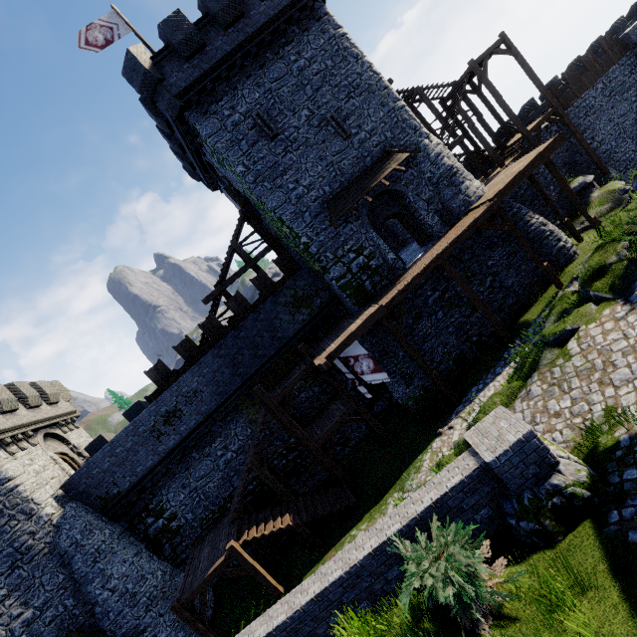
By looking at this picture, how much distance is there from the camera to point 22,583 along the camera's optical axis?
14.3 metres

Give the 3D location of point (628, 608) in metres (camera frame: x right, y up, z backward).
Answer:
(3.48, -3.25, -3.57)

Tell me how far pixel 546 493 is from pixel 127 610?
61.7 ft

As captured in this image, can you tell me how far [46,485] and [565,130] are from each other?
38993mm

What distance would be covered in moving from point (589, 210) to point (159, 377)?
28.7 meters

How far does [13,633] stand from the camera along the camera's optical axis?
13.9m

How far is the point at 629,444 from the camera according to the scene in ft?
19.9

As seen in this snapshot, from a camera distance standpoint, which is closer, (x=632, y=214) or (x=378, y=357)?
(x=632, y=214)

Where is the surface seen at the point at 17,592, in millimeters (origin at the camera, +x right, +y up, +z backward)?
(-13397, -12201, -14172)

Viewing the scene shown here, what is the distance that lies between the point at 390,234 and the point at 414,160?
837 cm

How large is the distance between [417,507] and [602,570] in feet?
8.74

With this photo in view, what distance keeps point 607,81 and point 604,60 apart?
1.50m

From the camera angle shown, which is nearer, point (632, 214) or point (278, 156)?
point (632, 214)

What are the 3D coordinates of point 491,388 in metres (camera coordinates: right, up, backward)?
(7.71, -3.13, -14.22)

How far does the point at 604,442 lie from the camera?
6711mm

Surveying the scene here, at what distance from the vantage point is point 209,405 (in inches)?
709

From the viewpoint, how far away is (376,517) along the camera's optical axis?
1326 centimetres

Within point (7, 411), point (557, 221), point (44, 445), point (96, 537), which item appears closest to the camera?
point (96, 537)

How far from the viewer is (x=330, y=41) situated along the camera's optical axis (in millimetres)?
17297

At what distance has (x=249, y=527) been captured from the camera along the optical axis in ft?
48.2

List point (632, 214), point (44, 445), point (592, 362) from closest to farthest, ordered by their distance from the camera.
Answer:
point (592, 362) → point (632, 214) → point (44, 445)

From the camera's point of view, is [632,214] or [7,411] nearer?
[632,214]

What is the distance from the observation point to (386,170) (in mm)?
17188
